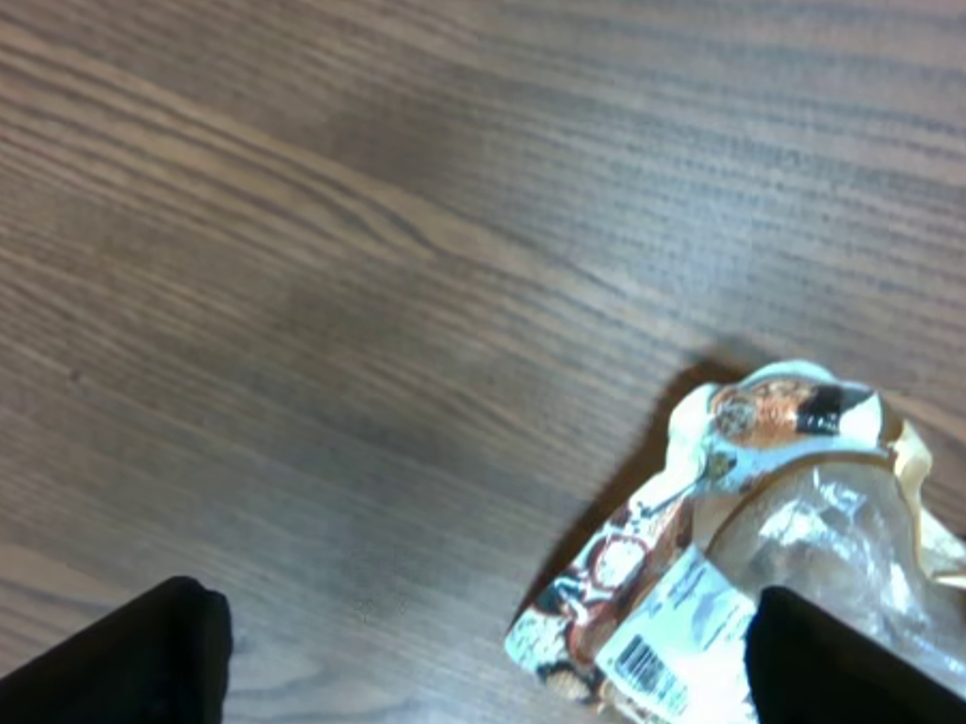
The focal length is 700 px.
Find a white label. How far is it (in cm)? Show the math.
Position in the image: (671, 658)
Edge pixels: (648, 707), (742, 597)
Span in the image = √((742 - 648)² + (707 - 597)²) = 145 px
True span ≈ 4.8 cm
Distance from the camera = focal length × true span / span in the image = 700 × 4.8 / 145 = 23.2 cm
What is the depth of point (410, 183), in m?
0.217
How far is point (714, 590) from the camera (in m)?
0.217
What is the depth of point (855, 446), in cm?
21.3
